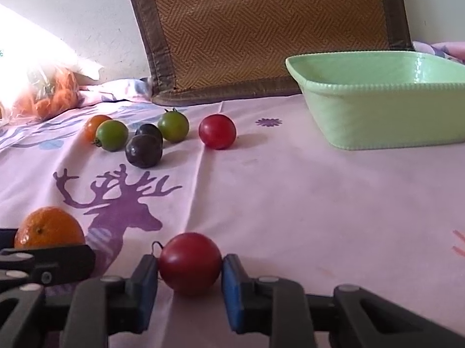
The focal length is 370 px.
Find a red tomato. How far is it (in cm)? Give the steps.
Position in the image: (190, 263)
Edges: (169, 287), (211, 240)
Span in pixels = sqrt((211 - 169)^2 + (287 - 240)^2) = 63 px
Physical span: about 2.5 cm
Depth = focal length * physical span / span in pixels = 370 * 2.5 / 63 = 14.7 cm
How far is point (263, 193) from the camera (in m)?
0.23
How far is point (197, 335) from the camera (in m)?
0.14
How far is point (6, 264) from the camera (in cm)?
12.3
